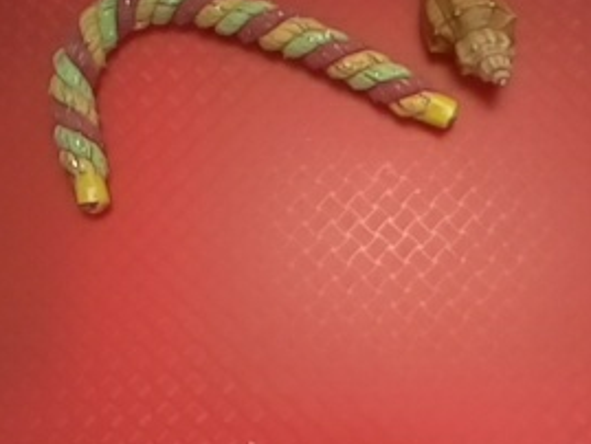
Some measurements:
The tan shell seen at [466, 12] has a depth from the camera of 11.5 inches.
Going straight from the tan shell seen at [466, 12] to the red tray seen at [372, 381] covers 5.9 inches.
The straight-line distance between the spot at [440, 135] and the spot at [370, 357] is 3.8 inches.
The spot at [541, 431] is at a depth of 10.6 inches.
